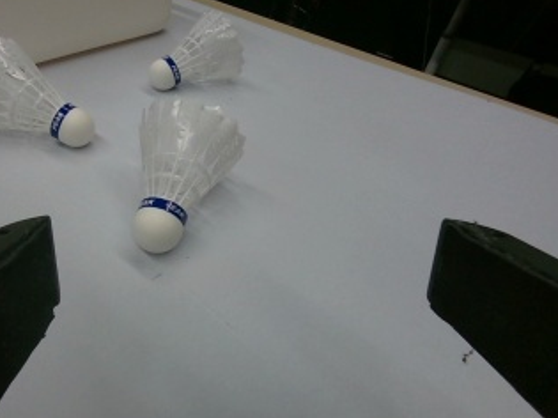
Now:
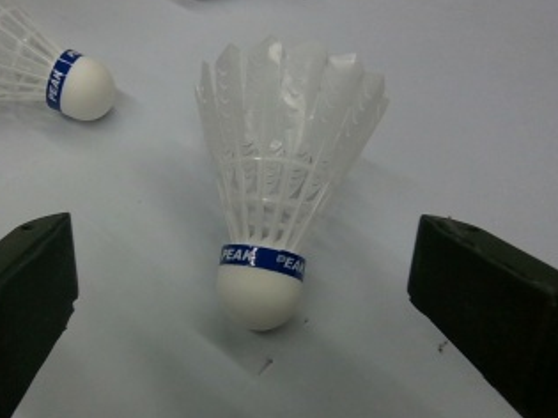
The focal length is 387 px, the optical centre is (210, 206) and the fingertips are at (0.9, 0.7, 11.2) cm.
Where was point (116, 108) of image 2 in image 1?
[93, 143]
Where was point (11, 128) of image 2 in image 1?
[23, 147]
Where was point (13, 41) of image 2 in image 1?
[37, 94]
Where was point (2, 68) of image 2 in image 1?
[28, 107]
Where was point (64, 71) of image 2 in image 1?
[64, 113]
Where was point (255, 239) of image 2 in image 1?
[159, 195]
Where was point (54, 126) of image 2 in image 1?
[51, 149]
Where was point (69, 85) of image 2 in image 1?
[66, 122]
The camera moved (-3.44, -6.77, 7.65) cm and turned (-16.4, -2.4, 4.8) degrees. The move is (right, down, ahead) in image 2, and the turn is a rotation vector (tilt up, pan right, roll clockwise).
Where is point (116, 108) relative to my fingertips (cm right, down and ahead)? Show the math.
Same point in image 1: (93, 143)
Lens distortion: small
With the camera's turn undone = (93, 143) rotated by (16.4, 2.4, -4.8) degrees = (91, 33)
Disparity in y = 33 - 108 = -75 px
Pixels from centre = 33 - 206 = -173 px
Depth = (focal length * move down - pixels from centre * move ahead) / disparity = (387 * (-6.77) - (-173) * 7.65) / (-75) = (-2619.99 - (-1323.45)) / (-75) = -1296.54 / (-75) = 17.3 cm
Right of the camera = (x - centre x) * depth / focal length = (116 - 210) * 17.3 / 387 = -4.2 cm
Down from the camera = (y - centre y) * depth / focal length = (108 - 206) * 17.3 / 387 = -4.4 cm
From the fingertips = (right, down, depth) - fingertips = (-4.2, -4.4, 17.3) - (0.9, 0.7, 11.2) = (-5.1, -5.1, 6.1) cm
Would the fingertips close on that exact spot? no
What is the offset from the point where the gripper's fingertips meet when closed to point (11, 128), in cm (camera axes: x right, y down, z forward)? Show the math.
Same point in image 1: (23, 147)
Lens distortion: small
With the camera's turn undone = (23, 147) rotated by (16.4, 2.4, -4.8) degrees = (19, 45)
Disparity in y = 45 - 128 = -83 px
Pixels from centre = 45 - 206 = -161 px
Depth = (focal length * move down - pixels from centre * move ahead) / disparity = (387 * (-6.77) - (-161) * 7.65) / (-83) = (-2619.99 - (-1231.65)) / (-83) = -1388.34 / (-83) = 16.7 cm
Right of the camera = (x - centre x) * depth / focal length = (11 - 210) * 16.7 / 387 = -8.6 cm
Down from the camera = (y - centre y) * depth / focal length = (128 - 206) * 16.7 / 387 = -3.4 cm
From the fingertips = (right, down, depth) - fingertips = (-8.6, -3.4, 16.7) - (0.9, 0.7, 11.2) = (-9.5, -4.1, 5.5) cm
Would the fingertips close on that exact spot? no
